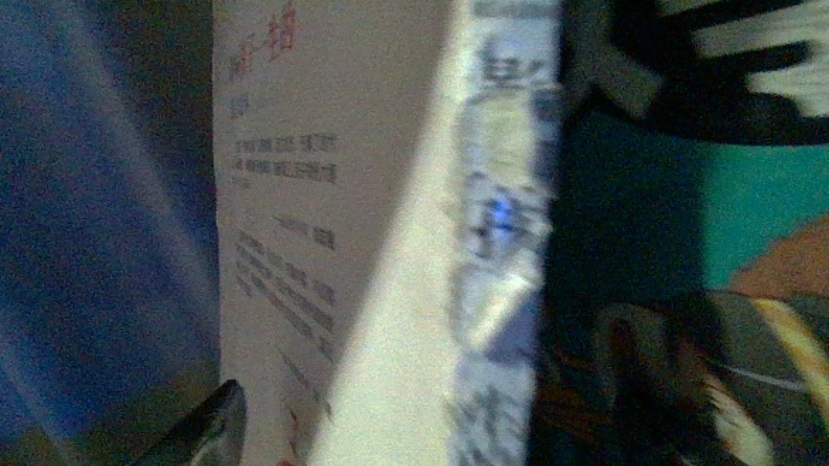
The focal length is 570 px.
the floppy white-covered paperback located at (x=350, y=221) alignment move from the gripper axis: Left by 0.012 metres, then up by 0.039 metres.
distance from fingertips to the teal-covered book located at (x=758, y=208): 0.059 metres.
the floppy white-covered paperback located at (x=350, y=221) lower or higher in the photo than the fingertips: Higher.
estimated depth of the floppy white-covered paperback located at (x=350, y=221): 0.075 metres.
